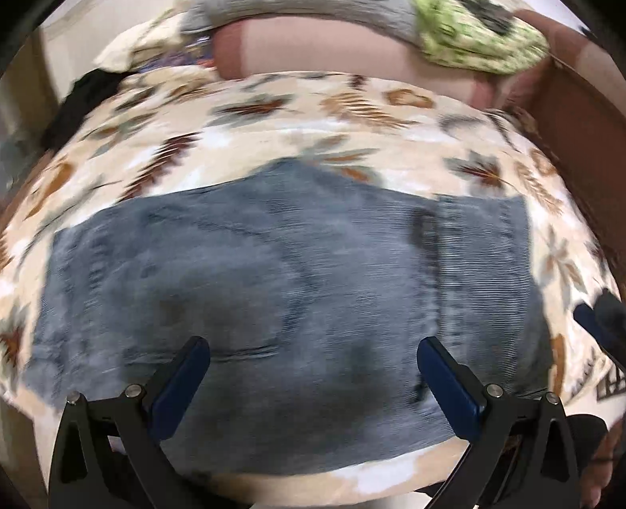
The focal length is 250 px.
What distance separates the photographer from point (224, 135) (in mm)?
297

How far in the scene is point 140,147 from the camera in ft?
0.917

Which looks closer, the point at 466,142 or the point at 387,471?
the point at 387,471

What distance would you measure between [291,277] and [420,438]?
146mm

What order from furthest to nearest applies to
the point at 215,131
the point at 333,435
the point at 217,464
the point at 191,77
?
the point at 191,77, the point at 215,131, the point at 333,435, the point at 217,464

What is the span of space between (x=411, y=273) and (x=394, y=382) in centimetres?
8.8

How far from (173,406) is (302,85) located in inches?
21.26

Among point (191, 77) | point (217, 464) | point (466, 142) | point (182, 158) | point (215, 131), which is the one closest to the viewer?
point (217, 464)

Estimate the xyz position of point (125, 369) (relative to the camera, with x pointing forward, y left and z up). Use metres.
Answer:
(0.106, 0.117, -0.069)

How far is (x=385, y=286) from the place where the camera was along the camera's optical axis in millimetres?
177

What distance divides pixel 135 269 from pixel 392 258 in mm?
197

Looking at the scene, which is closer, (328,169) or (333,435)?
(333,435)

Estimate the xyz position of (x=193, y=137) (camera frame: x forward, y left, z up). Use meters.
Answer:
(0.295, 0.171, 0.172)

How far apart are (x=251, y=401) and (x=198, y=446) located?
43 millimetres

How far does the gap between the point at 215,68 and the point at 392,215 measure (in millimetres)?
615

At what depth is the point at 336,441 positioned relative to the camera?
0.110 metres

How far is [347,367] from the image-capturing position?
0.466 feet

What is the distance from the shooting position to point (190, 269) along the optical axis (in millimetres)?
154

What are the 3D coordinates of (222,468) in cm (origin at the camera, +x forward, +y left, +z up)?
(8.6, 4.8, -11.2)

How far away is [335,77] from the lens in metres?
0.473

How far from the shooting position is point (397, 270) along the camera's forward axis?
0.186 m

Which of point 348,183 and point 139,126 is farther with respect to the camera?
point 139,126

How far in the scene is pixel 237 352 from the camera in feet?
0.436
